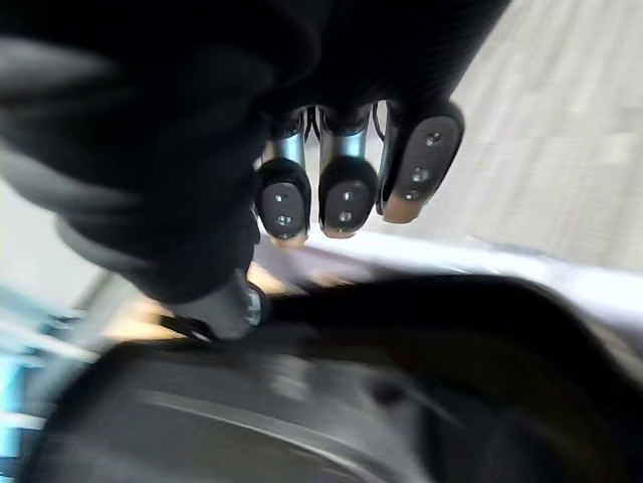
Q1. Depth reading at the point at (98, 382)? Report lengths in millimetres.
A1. 238

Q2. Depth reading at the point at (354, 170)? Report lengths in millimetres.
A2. 92

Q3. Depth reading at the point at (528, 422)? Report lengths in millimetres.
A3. 165

